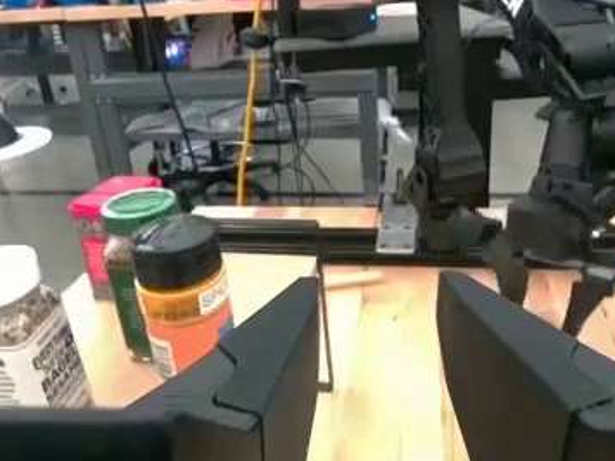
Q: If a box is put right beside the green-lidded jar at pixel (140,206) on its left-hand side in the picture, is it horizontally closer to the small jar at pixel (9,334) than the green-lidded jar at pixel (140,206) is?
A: yes
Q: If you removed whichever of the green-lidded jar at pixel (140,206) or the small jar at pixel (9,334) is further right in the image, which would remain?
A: the small jar
